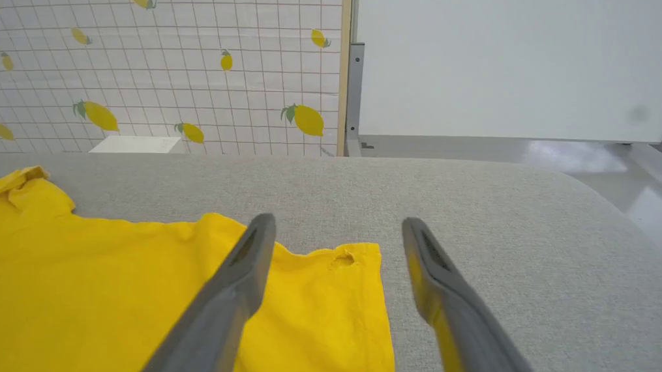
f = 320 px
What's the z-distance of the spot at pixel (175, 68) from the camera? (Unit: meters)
0.818 meters.
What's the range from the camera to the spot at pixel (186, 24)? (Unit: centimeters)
76.0 centimeters.
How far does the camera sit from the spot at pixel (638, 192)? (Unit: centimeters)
102.7 centimeters.
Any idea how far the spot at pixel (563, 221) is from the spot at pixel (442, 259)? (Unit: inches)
12.5 inches.
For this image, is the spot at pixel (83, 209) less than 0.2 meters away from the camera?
No.
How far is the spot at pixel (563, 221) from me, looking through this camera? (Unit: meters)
0.326 meters.
